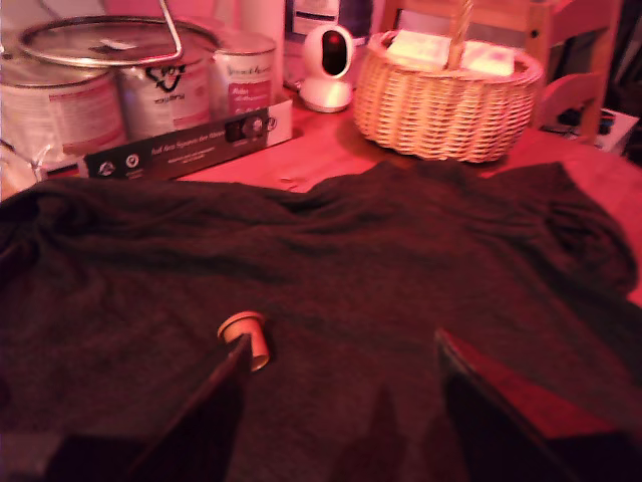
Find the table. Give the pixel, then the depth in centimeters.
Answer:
(326, 146), 59.8 centimeters

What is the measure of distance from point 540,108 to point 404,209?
503mm

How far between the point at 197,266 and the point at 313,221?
0.107 metres

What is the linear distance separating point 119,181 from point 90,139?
63 mm

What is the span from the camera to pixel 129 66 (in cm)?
42.0

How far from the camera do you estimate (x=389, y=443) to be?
0.257m

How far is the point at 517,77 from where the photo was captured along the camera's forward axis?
1.681 ft

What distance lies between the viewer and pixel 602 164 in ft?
2.024

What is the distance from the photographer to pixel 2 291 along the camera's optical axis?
324 millimetres

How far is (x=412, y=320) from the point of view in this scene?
0.329m

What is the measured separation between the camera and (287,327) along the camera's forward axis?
32.1 centimetres

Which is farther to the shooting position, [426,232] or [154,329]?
[426,232]

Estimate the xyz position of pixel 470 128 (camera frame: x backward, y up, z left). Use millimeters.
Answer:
(-529, 137, -171)

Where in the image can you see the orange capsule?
(257, 340)

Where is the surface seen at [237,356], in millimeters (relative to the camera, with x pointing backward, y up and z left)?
(-112, -28, 21)

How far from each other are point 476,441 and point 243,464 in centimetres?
17.6

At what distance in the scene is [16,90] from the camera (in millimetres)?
371

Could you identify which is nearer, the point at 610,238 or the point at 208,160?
the point at 610,238

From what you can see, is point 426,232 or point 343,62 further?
point 343,62
